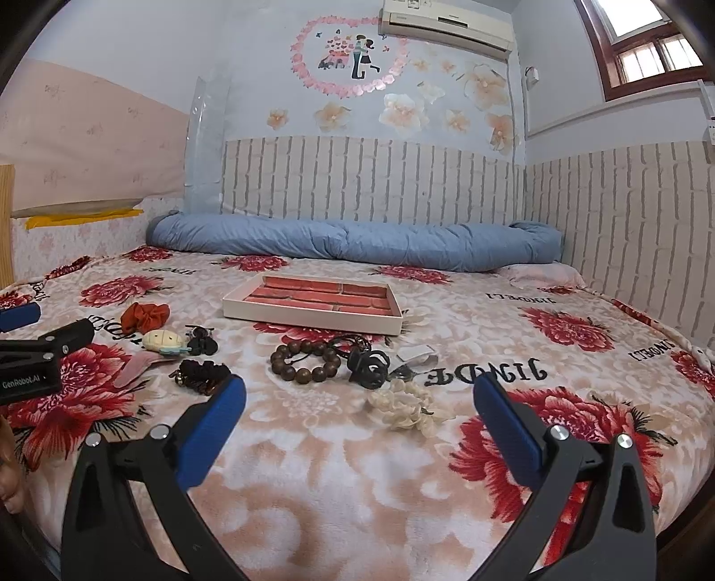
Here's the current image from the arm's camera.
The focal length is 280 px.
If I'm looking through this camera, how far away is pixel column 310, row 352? approximately 392 millimeters
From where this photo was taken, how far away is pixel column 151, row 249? approximately 1035 millimeters
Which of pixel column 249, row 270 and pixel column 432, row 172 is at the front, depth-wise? pixel column 249, row 270
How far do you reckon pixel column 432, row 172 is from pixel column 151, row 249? approximately 1524 millimeters
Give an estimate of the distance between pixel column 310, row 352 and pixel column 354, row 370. approximately 96 millimeters
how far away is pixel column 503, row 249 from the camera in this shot approximately 1028 millimeters
